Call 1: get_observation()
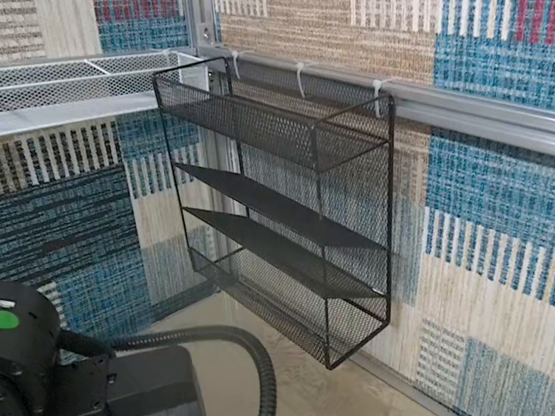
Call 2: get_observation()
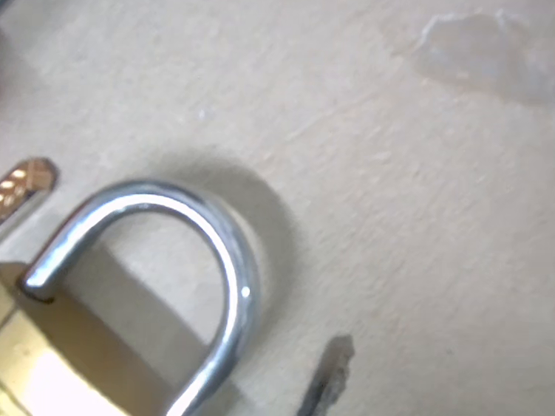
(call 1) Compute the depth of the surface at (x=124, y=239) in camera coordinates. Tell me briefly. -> It's roughly 86.5 centimetres from the lens.
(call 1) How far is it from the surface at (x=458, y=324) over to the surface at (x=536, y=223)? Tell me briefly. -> Just about 17.4 centimetres.
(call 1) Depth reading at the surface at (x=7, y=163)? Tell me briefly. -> About 73.0 centimetres from the camera.
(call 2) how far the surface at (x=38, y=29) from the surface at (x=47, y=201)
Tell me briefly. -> Approximately 3.1 centimetres.
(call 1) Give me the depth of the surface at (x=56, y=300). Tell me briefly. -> That's 81.5 centimetres.
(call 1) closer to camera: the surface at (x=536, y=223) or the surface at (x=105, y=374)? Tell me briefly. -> The surface at (x=105, y=374) is in front.
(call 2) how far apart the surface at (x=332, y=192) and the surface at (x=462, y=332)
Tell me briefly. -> Close to 3.5 centimetres.
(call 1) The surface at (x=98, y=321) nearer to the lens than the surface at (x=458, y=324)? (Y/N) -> N.
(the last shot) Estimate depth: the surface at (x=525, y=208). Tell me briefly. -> About 8.9 centimetres.
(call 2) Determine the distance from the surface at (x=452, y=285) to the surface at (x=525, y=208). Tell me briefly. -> Just about 1.9 centimetres.
